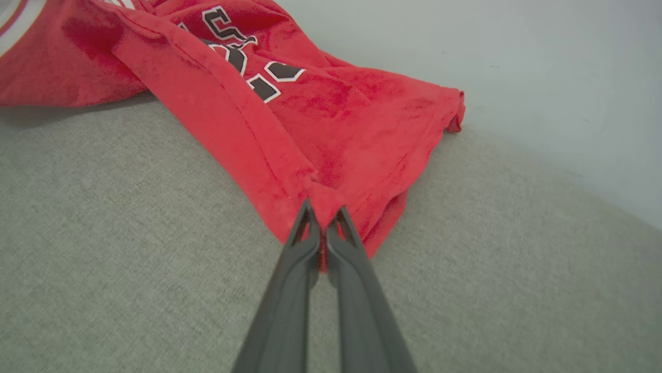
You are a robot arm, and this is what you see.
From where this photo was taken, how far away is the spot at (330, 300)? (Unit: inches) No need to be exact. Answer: Approximately 6 inches.
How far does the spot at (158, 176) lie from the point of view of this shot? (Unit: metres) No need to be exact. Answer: Depth: 0.19 metres.
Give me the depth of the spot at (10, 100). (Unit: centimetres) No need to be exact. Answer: That's 18 centimetres.
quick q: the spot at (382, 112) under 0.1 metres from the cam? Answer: no
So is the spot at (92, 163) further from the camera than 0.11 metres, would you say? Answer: yes
